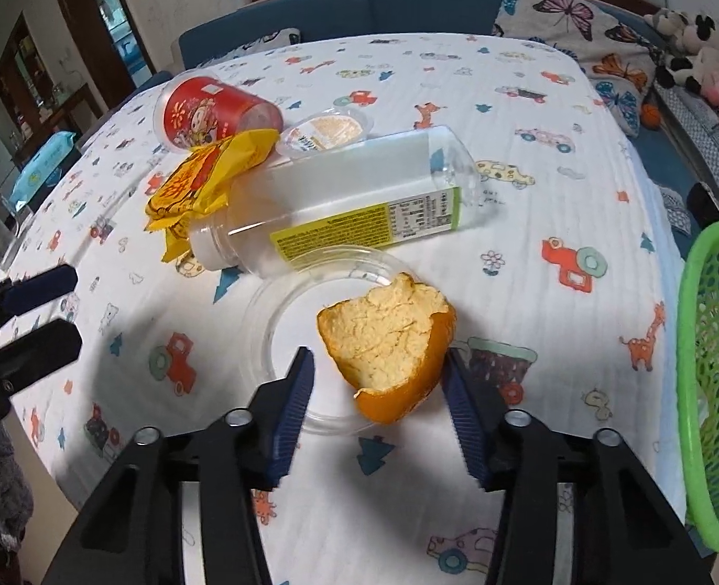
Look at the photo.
Where in the image do you see a cartoon-print cloth, and how far from the camera (in m)? Answer "skip" if you can't see it.
column 557, row 187, 0.185 m

Say the depth of point column 239, row 340. (in m)
0.172 m or so.

In the actual world, point column 352, row 392 is how far from point column 293, row 68? (in m)
Best guess: 0.439 m.

Check whether the camera can see an orange peel. Yes or no?
Yes

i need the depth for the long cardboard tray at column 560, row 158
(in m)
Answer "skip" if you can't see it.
skip

